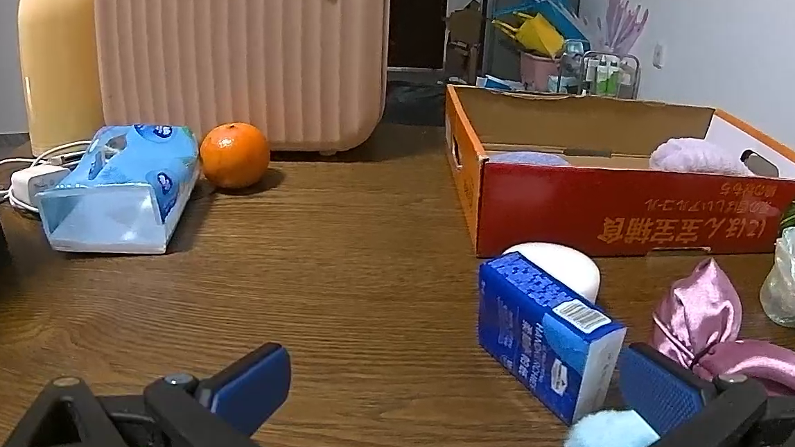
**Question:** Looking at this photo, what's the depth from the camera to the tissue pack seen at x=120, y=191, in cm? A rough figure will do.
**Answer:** 30 cm

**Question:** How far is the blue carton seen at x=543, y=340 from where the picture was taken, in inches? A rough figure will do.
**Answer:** 9 in

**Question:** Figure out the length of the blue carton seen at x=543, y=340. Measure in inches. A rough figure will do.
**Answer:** 3 in

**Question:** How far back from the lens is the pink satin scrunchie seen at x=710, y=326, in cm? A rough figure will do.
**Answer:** 23 cm

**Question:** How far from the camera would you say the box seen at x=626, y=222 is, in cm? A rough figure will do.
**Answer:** 36 cm

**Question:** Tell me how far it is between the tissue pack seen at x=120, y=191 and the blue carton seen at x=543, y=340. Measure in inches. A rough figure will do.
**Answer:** 11 in

